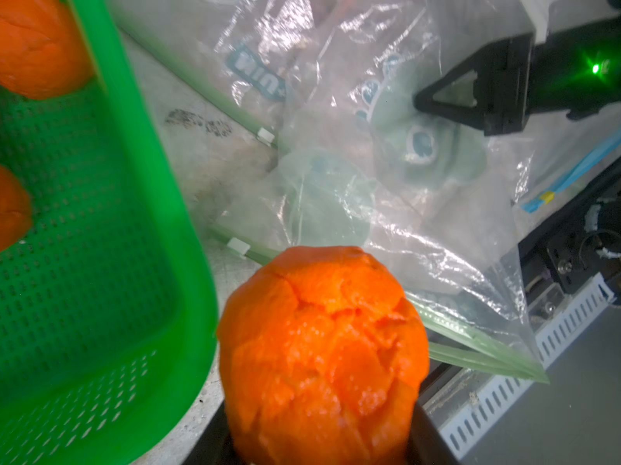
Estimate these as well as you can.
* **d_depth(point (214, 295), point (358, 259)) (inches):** 2.5
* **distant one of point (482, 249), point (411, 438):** point (482, 249)
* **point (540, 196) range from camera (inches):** 12.5
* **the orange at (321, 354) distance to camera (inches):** 2.5
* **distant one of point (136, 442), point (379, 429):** point (136, 442)
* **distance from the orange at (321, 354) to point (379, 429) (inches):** 0.8
